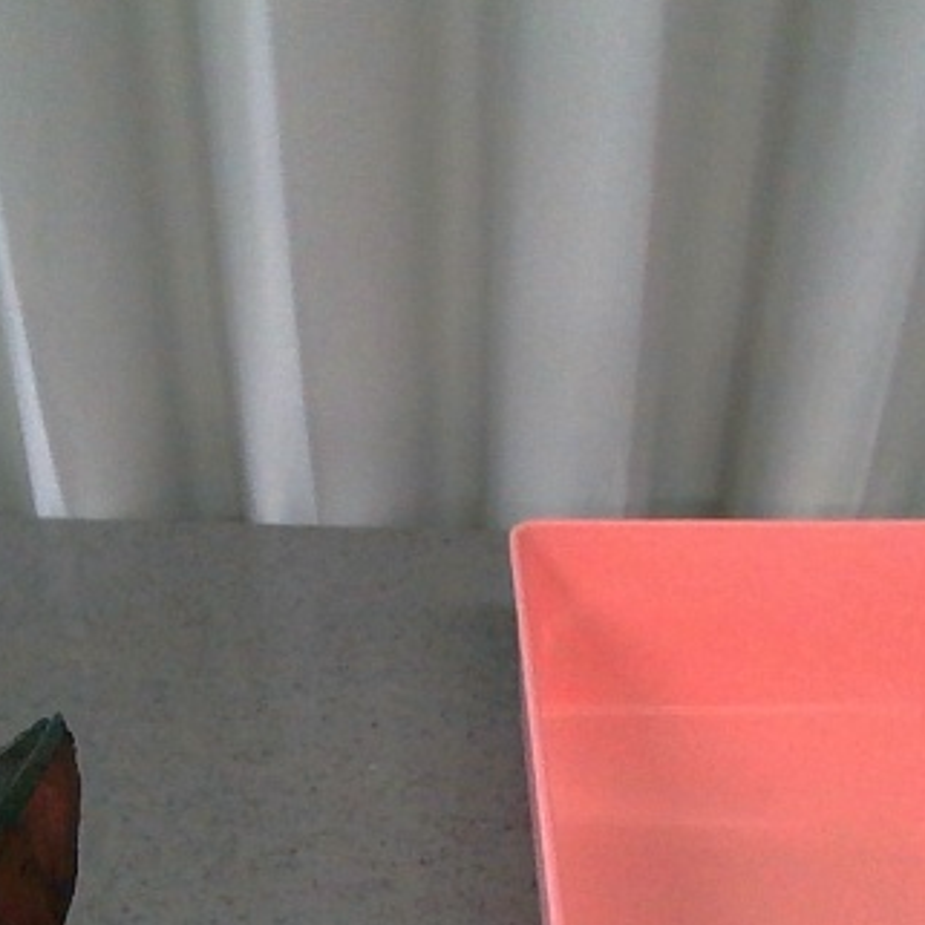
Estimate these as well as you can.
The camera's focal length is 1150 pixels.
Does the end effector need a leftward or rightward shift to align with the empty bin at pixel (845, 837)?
Right.

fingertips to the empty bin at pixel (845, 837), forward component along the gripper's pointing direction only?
0.273 m.

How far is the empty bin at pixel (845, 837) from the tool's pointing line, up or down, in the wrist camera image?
0.296 m down.

